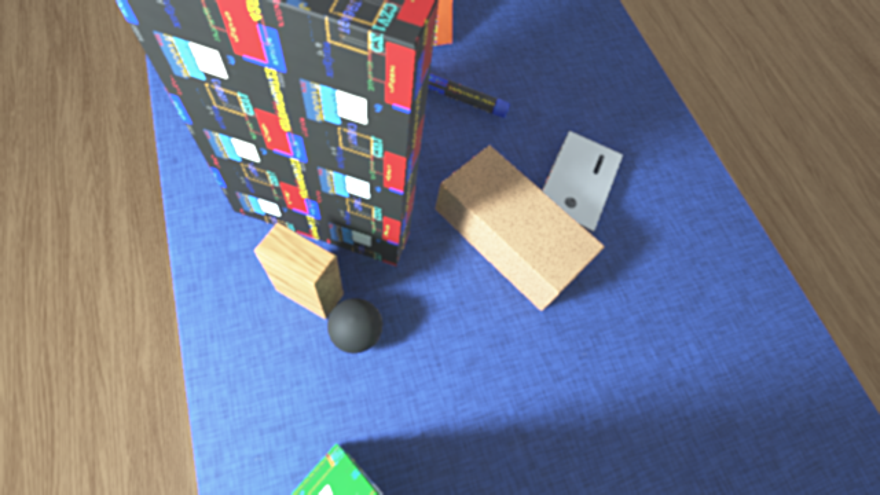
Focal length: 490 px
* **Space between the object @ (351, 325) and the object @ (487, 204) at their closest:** 10 cm
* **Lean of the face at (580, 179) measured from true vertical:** 90°
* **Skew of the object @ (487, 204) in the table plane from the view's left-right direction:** 46°
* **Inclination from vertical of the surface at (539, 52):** 90°
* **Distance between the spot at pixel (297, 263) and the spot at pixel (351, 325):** 6 cm
